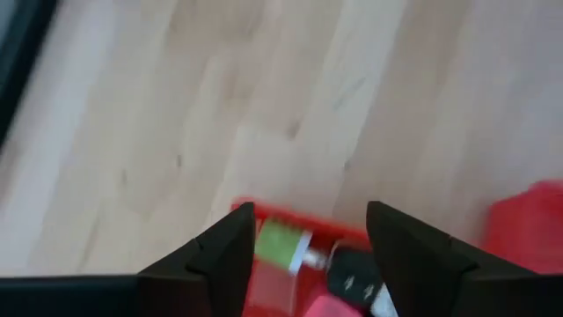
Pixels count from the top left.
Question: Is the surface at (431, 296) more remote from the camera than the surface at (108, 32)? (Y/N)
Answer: N

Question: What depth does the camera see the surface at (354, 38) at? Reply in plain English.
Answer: I'd estimate 228 millimeters.

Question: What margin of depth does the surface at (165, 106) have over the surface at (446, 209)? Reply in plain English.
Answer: Roughly 35 millimeters.

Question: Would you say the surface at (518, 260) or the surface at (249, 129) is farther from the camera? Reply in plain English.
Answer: The surface at (249, 129), it's more distant.

